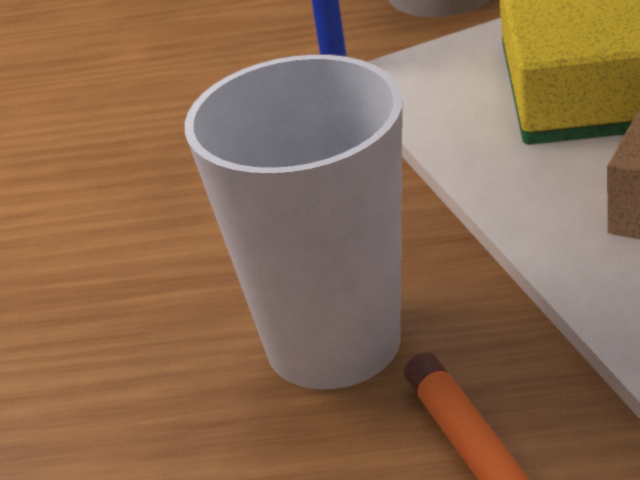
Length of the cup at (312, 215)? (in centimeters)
12.0 cm
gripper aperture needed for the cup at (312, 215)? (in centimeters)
6.3 cm
